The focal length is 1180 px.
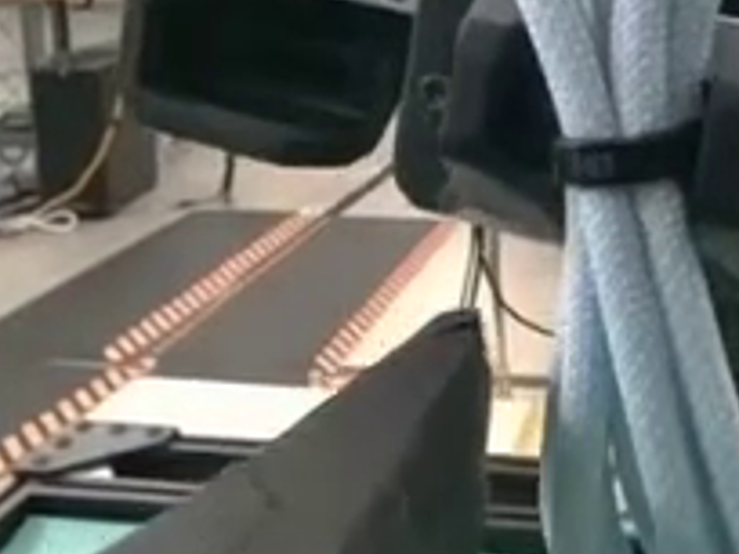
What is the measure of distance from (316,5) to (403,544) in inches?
4.67

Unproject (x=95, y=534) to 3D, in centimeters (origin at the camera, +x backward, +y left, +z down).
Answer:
(-58.8, 12.2, 11.7)

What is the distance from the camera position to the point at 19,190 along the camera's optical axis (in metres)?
4.17

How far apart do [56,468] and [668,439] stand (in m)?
0.57

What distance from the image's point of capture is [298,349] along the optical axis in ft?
9.42

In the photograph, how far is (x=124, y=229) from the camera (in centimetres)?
398.1

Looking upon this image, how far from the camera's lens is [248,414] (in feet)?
2.28

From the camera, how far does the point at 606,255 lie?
92 millimetres

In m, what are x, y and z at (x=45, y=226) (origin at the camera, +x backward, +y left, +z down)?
(-4.059, 1.028, -0.178)

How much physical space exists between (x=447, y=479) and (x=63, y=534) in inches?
21.04

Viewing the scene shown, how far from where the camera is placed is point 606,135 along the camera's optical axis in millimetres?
91

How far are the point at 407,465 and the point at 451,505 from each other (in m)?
0.01

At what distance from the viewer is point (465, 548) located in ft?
0.32

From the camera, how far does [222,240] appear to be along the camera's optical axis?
377.5 centimetres

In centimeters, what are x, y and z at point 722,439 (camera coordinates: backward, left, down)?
(-9.5, -2.9, 1.4)

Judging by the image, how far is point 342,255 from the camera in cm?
356.6
